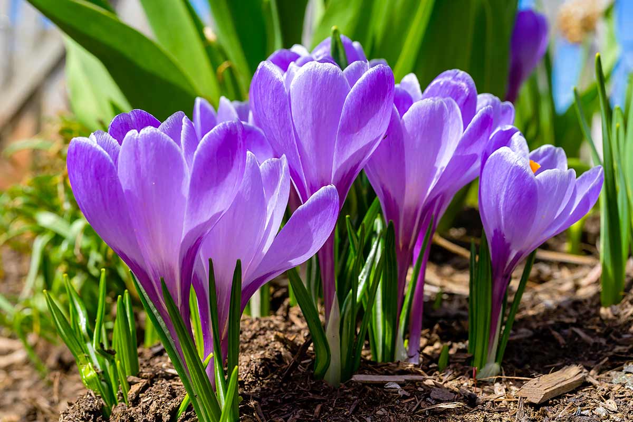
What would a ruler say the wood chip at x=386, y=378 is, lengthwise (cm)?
2.9
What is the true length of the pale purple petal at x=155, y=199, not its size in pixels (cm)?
5.5
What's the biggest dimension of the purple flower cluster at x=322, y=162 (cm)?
17.7
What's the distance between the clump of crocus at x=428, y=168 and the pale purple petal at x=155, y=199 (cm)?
10.4
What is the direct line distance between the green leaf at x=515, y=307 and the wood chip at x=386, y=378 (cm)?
5.8
